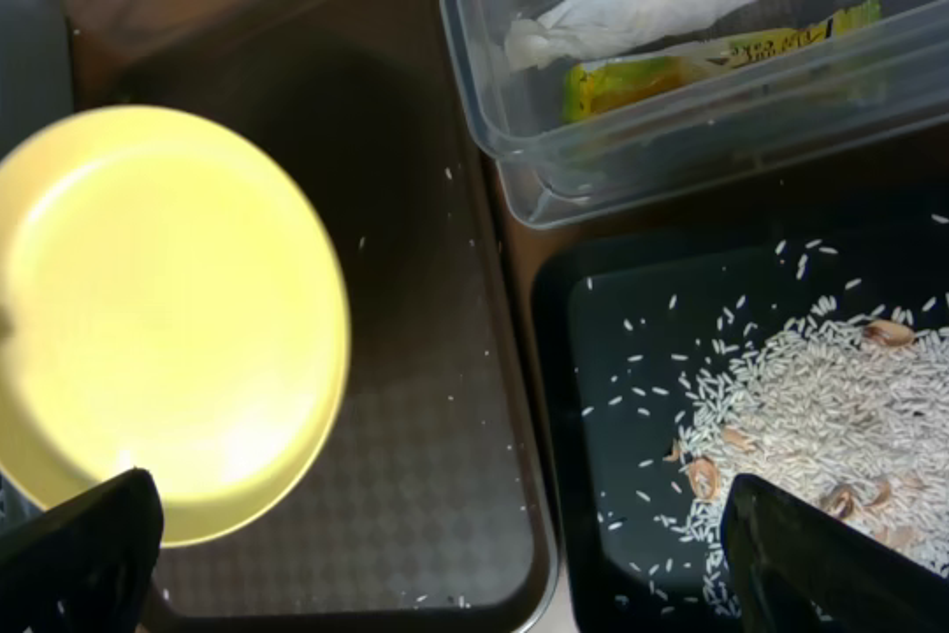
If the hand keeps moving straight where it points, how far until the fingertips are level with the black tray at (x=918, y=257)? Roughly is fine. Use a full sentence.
Looking down the gripper's axis, the fingertips are behind the black tray at (x=918, y=257) by 16 cm.
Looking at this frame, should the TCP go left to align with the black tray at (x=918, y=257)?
no
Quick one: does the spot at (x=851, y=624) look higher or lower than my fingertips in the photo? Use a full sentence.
In the photo, the spot at (x=851, y=624) appears lower than the fingertips.
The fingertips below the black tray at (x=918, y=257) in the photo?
Yes.
